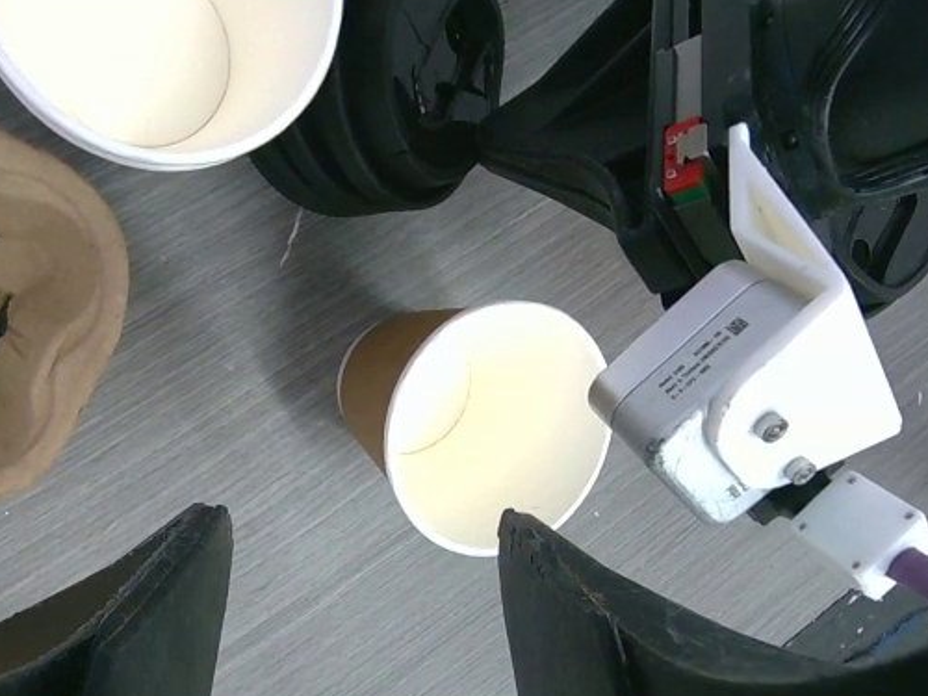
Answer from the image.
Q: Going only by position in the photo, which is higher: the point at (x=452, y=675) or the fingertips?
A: the fingertips
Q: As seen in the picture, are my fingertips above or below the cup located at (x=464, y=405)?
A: below
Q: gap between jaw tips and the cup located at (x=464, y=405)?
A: 7.5 inches
